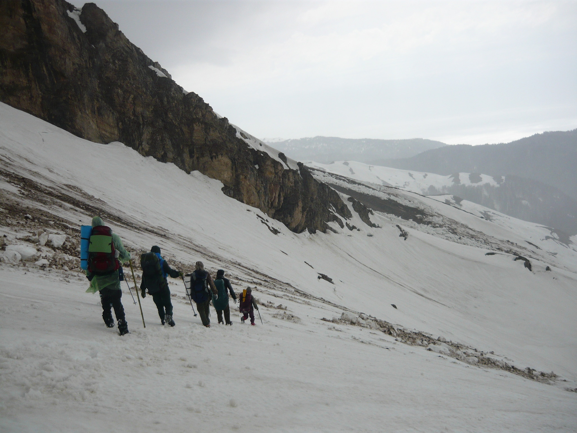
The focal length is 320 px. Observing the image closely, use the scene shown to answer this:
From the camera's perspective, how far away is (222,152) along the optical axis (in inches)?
1264

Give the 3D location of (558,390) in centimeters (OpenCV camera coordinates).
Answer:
(863, 556, 1036)

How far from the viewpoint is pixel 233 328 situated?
715cm

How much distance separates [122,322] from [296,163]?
40.5m

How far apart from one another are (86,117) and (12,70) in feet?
16.0

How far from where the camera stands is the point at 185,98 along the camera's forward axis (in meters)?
31.7

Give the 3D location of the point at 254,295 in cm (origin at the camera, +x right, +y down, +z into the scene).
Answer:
(-132, 304, 1253)

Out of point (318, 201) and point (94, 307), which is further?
point (318, 201)

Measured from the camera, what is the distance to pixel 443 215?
232 feet

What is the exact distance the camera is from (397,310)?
74.8ft

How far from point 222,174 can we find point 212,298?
84.3 feet

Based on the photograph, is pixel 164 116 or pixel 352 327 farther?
pixel 164 116

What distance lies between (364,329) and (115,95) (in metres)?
27.1

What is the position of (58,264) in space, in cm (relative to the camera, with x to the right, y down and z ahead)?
(-586, 121, 824)

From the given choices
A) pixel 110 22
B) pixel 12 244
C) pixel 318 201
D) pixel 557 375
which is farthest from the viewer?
pixel 318 201

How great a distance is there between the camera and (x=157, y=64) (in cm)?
3316

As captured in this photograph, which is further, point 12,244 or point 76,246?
point 76,246

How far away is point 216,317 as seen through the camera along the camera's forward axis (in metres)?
8.19

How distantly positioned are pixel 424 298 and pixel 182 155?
86.4 feet

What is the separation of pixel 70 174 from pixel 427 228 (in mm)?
57495

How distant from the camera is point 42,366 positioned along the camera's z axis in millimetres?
3393

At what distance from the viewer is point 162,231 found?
1748 cm

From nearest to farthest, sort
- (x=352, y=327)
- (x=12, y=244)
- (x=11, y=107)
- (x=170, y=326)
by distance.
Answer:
(x=170, y=326) < (x=12, y=244) < (x=352, y=327) < (x=11, y=107)
